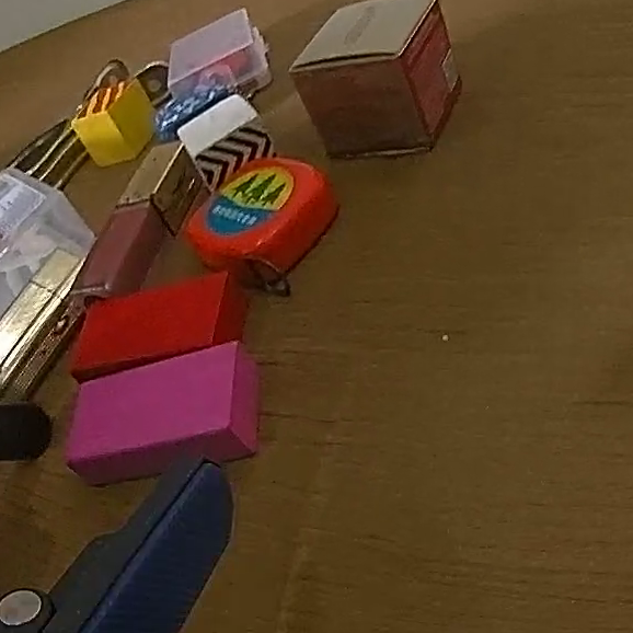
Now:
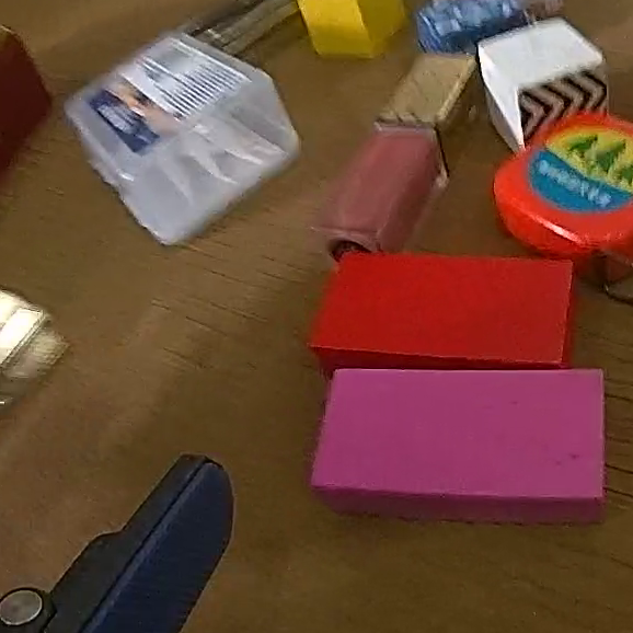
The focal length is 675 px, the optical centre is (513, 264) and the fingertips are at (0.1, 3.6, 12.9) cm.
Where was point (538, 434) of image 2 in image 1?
[195, 395]
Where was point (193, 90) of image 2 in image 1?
[12, 212]
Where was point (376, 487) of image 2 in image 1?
[102, 453]
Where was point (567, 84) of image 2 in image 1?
[233, 142]
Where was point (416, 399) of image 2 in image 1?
[129, 385]
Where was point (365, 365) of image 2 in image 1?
[99, 375]
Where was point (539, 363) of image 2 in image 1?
[199, 345]
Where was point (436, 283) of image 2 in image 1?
[148, 306]
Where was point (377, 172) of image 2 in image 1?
[110, 242]
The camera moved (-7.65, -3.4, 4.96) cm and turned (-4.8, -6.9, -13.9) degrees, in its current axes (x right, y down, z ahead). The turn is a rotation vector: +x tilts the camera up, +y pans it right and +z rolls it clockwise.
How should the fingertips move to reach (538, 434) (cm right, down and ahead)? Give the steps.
In image 1: (195, 395)
Lens distortion: too large to triangulate
Depth ≈ 13.4 cm
Right of the camera = (x - centre x) · depth / focal length = (538 - 513) · 13.4 / 675 = 0.5 cm
Down from the camera = (y - centre y) · depth / focal length = (434 - 264) · 13.4 / 675 = 3.4 cm
Offset = (right, down, depth) - fingertips = (0.5, 3.4, 13.4) - (0.1, 3.6, 12.9) = (0.4, -0.2, 0.5) cm
Between the fingers? maybe
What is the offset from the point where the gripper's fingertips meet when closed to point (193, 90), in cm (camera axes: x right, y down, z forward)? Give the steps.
In image 1: (12, 212)
Lens distortion: too large to triangulate
Depth ≈ 20.1 cm
Right of the camera ≈ -10.6 cm
Down from the camera ≈ -5.8 cm
Offset = (right, down, depth) - fingertips = (-10.6, -5.8, 20.1) - (0.1, 3.6, 12.9) = (-10.7, -9.4, 7.2) cm
Between the fingers? no
